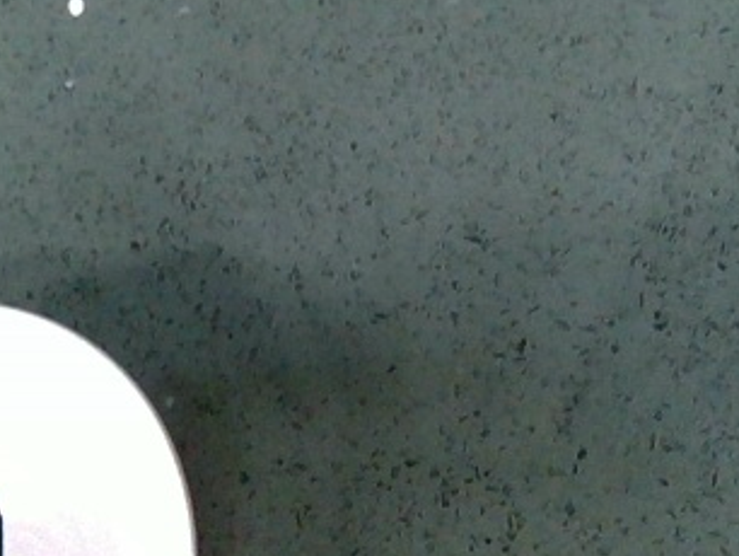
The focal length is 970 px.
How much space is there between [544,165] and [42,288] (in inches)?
5.59

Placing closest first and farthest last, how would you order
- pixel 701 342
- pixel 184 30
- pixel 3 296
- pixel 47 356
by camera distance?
1. pixel 47 356
2. pixel 701 342
3. pixel 3 296
4. pixel 184 30

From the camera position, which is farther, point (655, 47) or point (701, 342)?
point (655, 47)

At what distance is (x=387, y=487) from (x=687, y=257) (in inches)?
3.81

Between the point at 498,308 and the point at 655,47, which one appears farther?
the point at 655,47

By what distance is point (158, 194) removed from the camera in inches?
10.69

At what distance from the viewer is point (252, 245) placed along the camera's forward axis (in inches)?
10.31

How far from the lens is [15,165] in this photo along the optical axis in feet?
0.917

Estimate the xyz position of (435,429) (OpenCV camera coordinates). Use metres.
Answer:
(0.016, 0.037, 0.237)

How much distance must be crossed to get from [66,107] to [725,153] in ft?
0.619

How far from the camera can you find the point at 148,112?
28.3cm

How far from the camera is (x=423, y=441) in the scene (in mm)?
236

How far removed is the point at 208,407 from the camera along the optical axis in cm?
24.4

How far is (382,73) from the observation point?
28.2cm

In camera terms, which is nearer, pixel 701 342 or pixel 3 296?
pixel 701 342

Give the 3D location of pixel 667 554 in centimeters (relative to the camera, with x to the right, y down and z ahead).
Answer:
(6.8, 6.3, 22.1)

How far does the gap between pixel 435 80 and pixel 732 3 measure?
8.8 cm

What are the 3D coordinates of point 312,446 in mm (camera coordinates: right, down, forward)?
(-14, 42, 238)

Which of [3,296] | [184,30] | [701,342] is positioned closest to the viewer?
[701,342]

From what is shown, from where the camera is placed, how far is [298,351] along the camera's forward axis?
0.814 ft

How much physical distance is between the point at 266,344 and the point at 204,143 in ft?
0.217

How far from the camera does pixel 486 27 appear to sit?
0.286 metres

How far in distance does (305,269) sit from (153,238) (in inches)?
1.75
